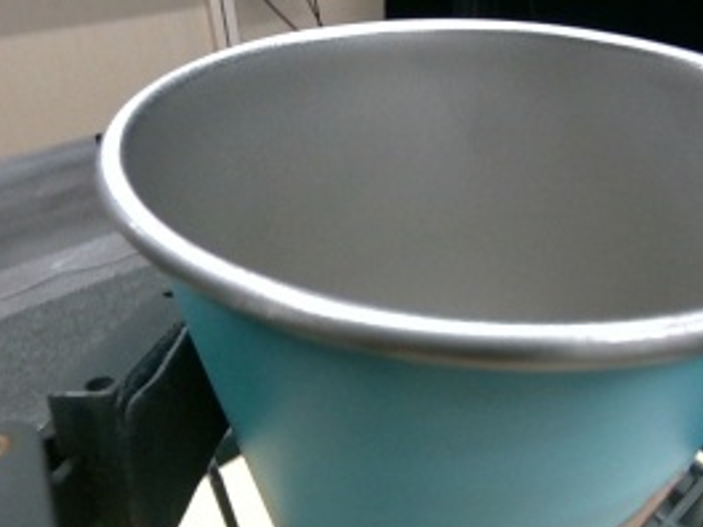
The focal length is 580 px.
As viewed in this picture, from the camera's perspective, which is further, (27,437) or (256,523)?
(256,523)

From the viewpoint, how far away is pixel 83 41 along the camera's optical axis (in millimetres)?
1313

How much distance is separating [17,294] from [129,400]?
1.631m

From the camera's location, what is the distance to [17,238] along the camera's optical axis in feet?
5.569

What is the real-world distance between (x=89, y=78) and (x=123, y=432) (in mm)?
1468

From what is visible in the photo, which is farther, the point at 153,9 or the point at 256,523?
the point at 153,9

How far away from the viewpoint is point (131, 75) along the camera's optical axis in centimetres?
139.9

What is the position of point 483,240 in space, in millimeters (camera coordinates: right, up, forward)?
(28, 5, 119)

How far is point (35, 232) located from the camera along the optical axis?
1718mm

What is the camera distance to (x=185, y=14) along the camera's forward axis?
139.8cm

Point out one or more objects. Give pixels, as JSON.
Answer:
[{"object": "teal wall", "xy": [467, 477]}]

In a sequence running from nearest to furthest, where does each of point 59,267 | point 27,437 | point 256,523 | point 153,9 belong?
point 27,437
point 256,523
point 153,9
point 59,267

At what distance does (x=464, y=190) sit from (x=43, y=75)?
1424 mm

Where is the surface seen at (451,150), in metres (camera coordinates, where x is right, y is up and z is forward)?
(0.019, 0.022, 0.111)

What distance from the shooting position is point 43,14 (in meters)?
1.250

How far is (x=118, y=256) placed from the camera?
159.9cm

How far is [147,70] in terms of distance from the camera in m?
1.413

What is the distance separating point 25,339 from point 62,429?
4.815 ft
